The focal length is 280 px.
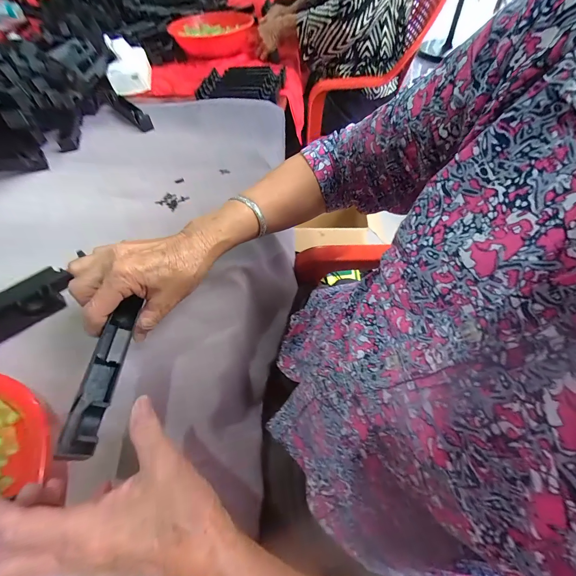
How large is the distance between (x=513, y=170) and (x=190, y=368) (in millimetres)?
313

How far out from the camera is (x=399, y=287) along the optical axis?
236 millimetres

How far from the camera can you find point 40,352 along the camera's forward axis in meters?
0.358

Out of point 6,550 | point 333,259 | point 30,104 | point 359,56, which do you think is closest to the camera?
point 6,550

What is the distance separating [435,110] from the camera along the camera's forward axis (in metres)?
0.228

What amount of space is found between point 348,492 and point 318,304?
0.777 ft

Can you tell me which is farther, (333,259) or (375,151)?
(333,259)

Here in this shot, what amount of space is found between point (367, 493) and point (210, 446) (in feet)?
0.521

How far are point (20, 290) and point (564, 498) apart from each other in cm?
52.0

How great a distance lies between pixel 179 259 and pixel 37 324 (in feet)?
0.784

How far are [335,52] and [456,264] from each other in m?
0.855

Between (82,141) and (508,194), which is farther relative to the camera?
(82,141)

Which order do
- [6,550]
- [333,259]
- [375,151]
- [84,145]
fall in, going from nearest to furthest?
[6,550], [375,151], [333,259], [84,145]

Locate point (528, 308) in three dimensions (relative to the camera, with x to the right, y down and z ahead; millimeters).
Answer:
(117, 10, 138)

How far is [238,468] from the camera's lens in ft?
0.971

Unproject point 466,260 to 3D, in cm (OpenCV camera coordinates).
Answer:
(10.9, -1.7, 17.2)

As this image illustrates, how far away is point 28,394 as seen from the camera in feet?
0.979

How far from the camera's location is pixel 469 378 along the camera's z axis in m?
0.161

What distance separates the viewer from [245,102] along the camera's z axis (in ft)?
2.178

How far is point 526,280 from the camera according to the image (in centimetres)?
14.2

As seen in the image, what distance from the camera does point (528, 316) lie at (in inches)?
5.43

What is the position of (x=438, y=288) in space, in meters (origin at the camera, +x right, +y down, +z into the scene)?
(0.102, 0.000, 0.192)

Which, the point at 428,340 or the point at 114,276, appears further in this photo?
the point at 114,276
